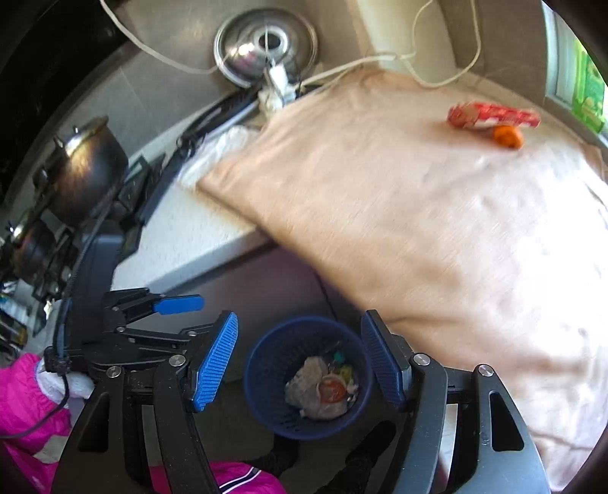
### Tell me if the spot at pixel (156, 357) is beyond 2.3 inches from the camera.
Yes

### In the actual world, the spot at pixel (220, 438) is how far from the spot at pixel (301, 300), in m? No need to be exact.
Roughly 0.88 metres

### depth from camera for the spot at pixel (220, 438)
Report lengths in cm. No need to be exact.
Roughly 77 centimetres

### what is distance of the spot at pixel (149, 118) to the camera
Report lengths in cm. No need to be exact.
Roughly 53 centimetres

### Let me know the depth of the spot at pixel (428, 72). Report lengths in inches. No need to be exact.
Roughly 15 inches

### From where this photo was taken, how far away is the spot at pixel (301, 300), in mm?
Roughly 479 millimetres

